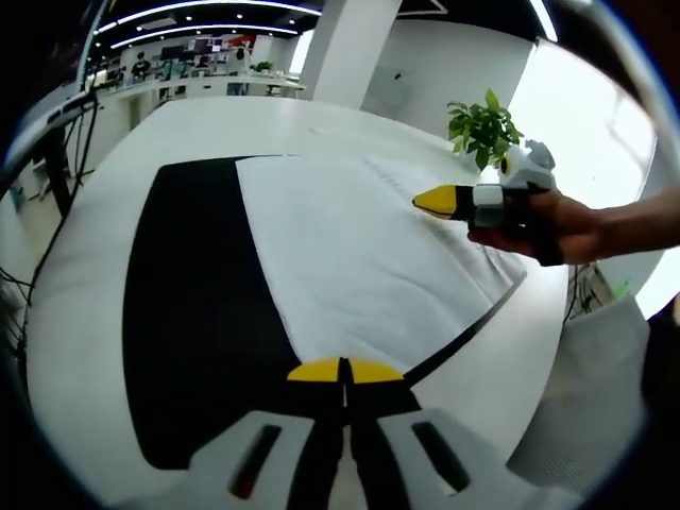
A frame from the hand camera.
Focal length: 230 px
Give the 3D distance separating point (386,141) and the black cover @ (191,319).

61.9 centimeters

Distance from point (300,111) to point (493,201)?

66.1 centimeters

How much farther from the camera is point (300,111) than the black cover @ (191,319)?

49.8 centimeters

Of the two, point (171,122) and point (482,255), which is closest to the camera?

Point (482,255)

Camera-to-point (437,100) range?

218.3 centimeters

